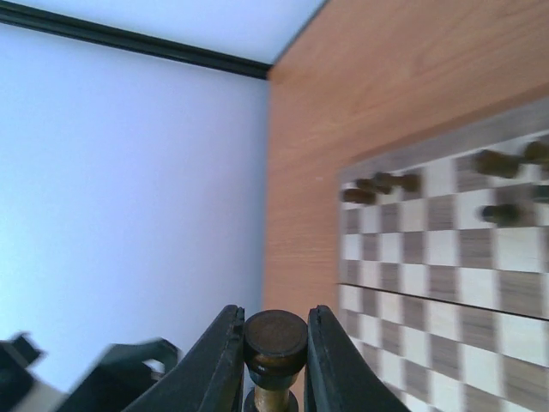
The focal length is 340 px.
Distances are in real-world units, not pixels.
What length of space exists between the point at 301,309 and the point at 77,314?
0.42m

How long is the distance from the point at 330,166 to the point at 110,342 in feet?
1.72

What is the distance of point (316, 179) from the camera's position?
1.749 ft

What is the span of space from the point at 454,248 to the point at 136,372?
261 mm

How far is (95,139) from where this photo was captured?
658mm

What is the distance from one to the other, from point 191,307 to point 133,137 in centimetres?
37.1

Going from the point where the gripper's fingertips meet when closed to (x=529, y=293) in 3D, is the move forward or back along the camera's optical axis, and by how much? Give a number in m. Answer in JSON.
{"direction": "forward", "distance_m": 0.123}

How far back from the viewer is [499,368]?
23.1cm

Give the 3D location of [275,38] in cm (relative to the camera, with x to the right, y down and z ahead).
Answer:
(0.3, -34.7, 69.9)

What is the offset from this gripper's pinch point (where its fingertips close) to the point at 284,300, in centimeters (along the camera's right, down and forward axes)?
(1.7, 14.1, 50.8)

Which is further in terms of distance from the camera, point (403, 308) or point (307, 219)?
point (307, 219)

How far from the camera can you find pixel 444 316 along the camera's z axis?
275 mm

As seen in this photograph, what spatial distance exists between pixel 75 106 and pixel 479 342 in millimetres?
735

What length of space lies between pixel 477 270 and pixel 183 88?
0.68 m

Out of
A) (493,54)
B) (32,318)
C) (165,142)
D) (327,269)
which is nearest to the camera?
(493,54)

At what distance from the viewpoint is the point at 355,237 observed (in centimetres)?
39.2

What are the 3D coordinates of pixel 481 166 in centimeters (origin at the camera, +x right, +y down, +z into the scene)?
(13.7, -2.5, 21.9)

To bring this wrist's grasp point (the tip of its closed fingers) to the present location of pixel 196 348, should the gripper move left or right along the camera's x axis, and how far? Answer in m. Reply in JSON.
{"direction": "left", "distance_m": 0.017}

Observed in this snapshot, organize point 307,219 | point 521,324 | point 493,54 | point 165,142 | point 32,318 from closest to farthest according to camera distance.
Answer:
point 521,324, point 493,54, point 307,219, point 32,318, point 165,142

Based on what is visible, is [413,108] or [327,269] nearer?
[413,108]

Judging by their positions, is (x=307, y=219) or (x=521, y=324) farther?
(x=307, y=219)

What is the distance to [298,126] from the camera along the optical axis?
0.61m

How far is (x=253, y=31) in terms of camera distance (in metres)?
0.68

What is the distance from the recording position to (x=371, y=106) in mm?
421

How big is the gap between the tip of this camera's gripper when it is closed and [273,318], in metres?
0.006

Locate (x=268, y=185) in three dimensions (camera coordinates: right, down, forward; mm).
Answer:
(-13, -40, 721)

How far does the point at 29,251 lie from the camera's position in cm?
59.6
